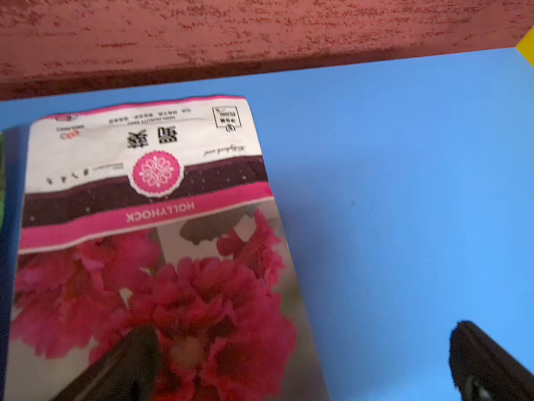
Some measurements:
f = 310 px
To slide the red hollyhock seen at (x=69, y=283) away from the centre of the photo, which side of it should you push on, right or left? Answer: Right.
Gripper's trailing side when heading for the red hollyhock, camera view: right or left? Answer: Right.
